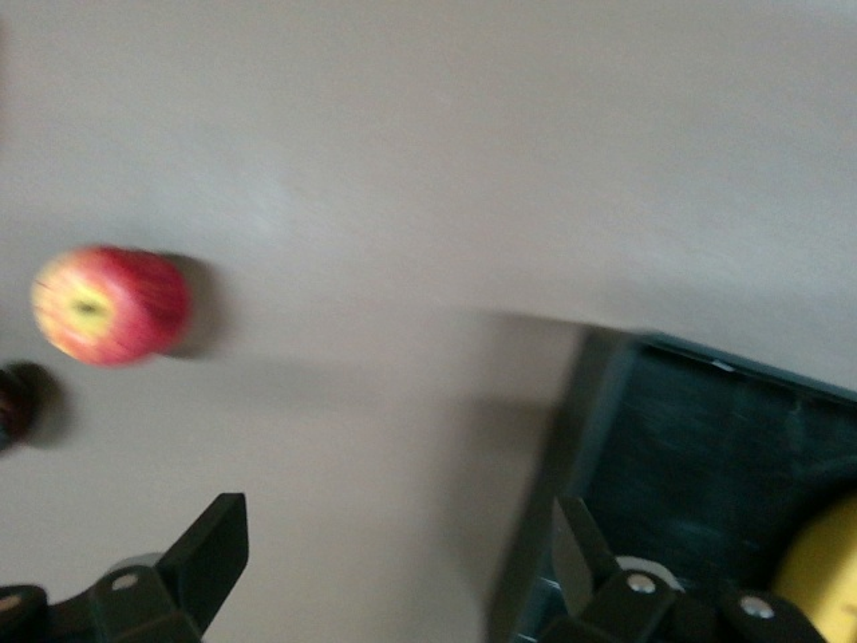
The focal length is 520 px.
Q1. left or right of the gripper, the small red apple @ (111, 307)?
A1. Left.

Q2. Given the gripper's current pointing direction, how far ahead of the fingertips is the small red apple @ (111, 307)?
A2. 4.6 inches.

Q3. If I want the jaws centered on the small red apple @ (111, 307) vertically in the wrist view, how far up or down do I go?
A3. Up 2.5 inches.

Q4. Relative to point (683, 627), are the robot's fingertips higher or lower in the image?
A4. Higher.

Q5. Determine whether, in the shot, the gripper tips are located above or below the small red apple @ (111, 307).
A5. Below.

